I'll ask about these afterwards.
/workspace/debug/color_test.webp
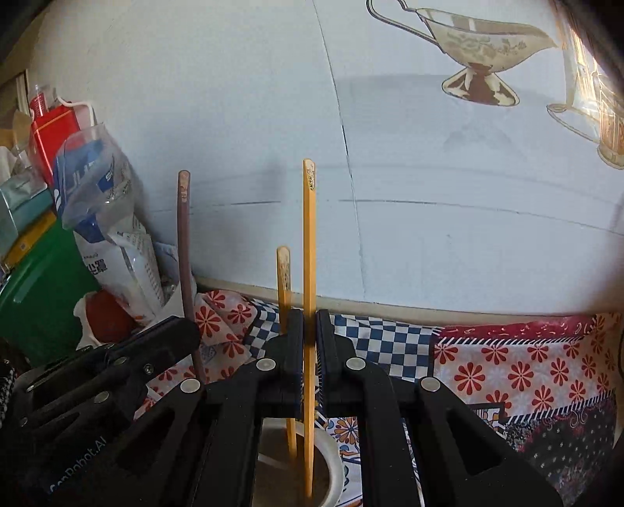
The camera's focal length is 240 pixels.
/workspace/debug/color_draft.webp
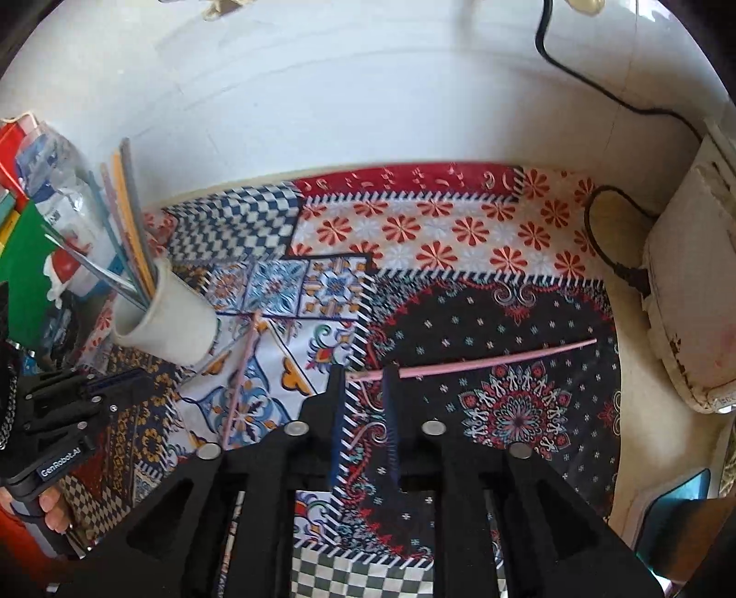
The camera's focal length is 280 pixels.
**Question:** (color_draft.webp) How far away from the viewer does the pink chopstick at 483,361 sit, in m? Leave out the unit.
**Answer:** 0.217

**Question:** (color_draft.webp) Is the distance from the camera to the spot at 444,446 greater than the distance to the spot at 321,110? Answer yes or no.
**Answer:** No.

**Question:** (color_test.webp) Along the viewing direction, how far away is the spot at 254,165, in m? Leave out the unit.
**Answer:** 0.196

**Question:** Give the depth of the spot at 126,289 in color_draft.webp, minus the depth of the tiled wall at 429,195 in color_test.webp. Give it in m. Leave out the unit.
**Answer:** 0.066

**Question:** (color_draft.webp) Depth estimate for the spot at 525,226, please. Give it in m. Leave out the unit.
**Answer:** 0.264

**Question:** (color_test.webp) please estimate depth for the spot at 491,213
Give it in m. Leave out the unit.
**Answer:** 0.143

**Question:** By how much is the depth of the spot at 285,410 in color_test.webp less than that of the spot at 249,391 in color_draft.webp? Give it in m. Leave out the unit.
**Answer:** 0.181

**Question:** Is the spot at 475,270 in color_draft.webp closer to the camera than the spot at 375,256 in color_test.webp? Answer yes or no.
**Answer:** No.

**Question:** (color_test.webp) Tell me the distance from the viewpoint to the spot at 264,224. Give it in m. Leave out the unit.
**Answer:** 0.242

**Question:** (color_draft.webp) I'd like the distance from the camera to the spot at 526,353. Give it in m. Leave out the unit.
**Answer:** 0.211

